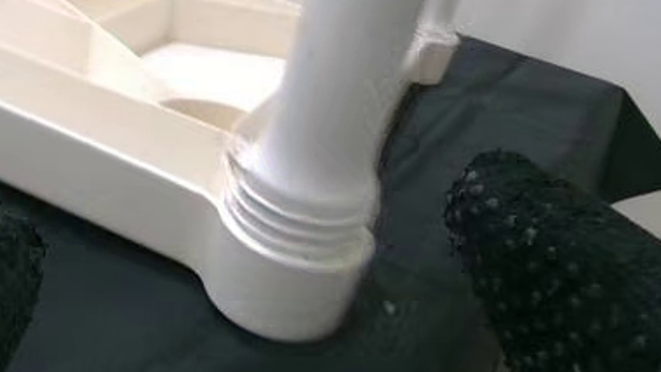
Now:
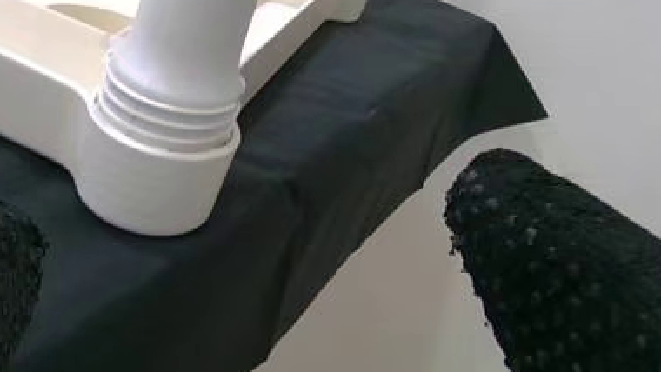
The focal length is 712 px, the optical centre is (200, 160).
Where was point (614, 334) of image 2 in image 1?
on the gripper
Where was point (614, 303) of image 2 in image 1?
on the gripper
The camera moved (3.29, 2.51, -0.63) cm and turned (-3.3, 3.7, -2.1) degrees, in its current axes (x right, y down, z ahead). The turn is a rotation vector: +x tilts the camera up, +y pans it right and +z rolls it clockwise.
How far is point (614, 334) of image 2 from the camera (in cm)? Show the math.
In image 1: it moves with the camera, so can't triangulate
Estimated depth ~ 6.8 cm
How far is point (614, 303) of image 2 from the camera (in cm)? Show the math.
In image 1: it moves with the camera, so can't triangulate
Estimated depth ~ 6.9 cm
